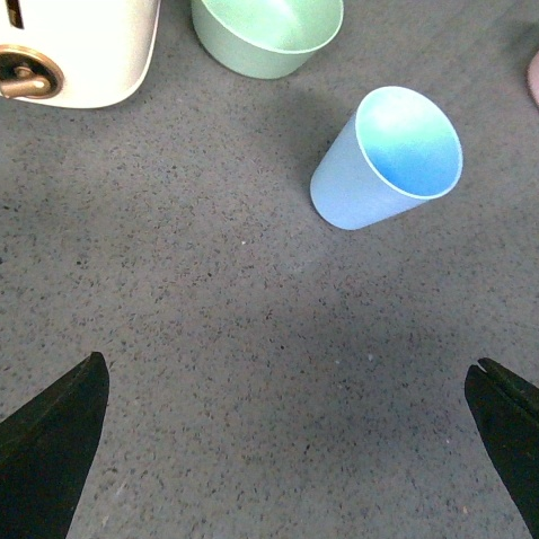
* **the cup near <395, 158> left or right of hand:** right
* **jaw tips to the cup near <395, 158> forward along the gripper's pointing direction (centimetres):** 24.3
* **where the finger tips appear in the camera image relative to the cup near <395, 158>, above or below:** below
